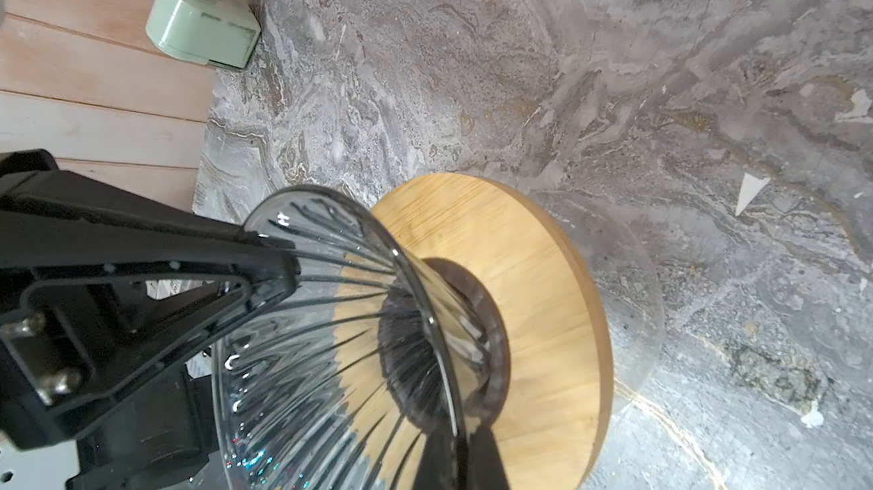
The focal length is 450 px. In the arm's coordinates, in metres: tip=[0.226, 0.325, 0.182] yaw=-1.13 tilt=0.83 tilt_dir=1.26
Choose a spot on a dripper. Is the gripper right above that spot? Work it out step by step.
Dripper: at (298, 395)
Where the gripper would land: (556, 386)
Error right in the picture ≈ -0.083 m
Error up in the picture ≈ -0.010 m
Picture right, in the arm's axes = (cos(yaw), sin(yaw)) = (cos(-1.13), sin(-1.13)) = (0.427, -0.904)
Picture up, in the arm's axes = (-sin(yaw), cos(yaw)) = (0.904, 0.427)
Move = error right × picture right + error up × picture up = -0.083 × (0.427, -0.904) + (-0.010) × (0.904, 0.427) = (-0.044, 0.071) m
New position = tip + move = (0.226, 0.325) + (-0.044, 0.071) = (0.182, 0.396) m
Length of the move = √((-0.044)² + 0.071²) = 0.084 m
Lined up (within 0.02 m)? 0.084 ≥ 0.02, so no
